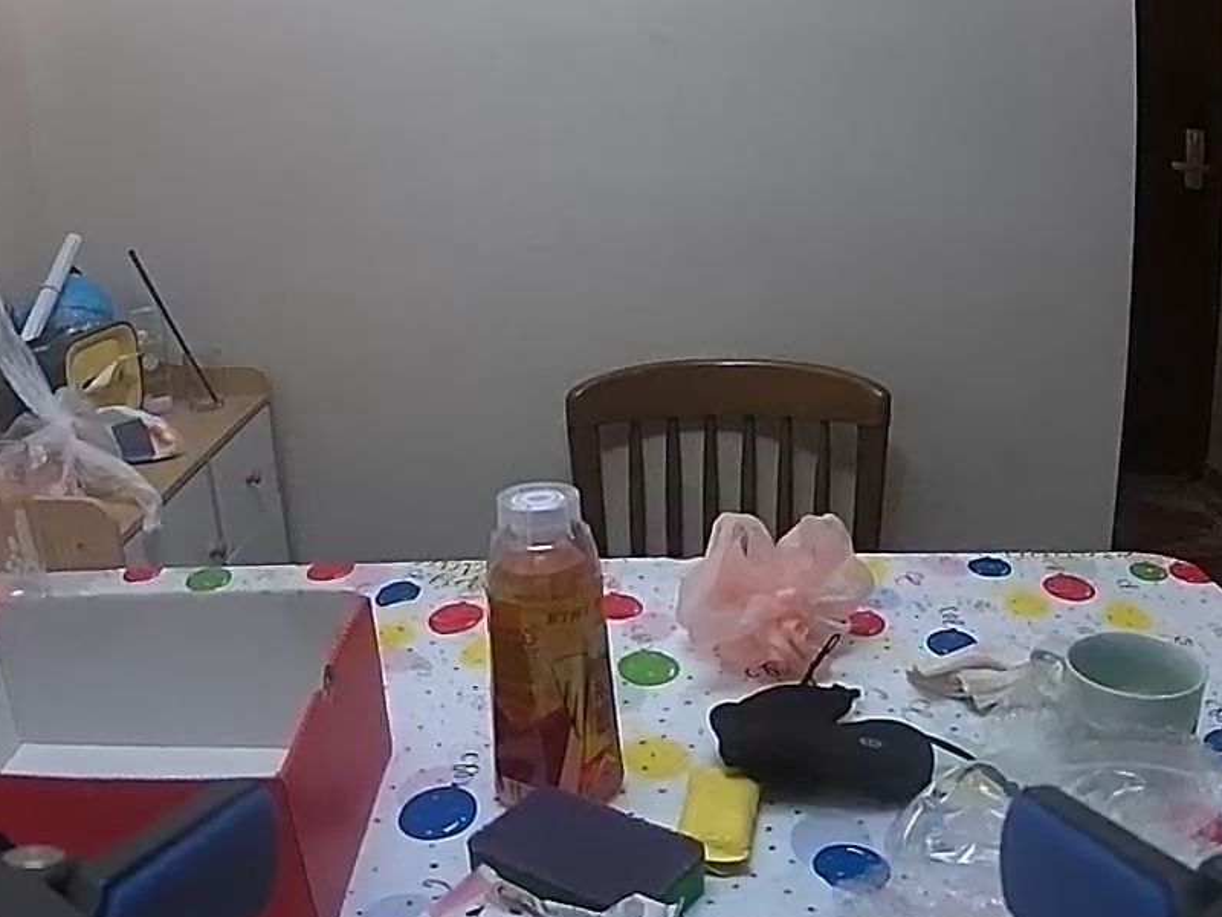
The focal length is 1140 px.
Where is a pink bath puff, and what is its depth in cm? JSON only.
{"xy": [772, 610], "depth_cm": 75.0}
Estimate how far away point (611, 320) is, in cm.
155.3
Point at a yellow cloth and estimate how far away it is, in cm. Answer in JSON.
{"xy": [721, 812], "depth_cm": 59.6}
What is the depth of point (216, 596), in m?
0.664
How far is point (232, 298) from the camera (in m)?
1.510
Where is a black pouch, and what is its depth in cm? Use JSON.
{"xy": [825, 748], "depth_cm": 62.0}
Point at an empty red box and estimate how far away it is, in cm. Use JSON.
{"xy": [309, 786], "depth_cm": 51.3}
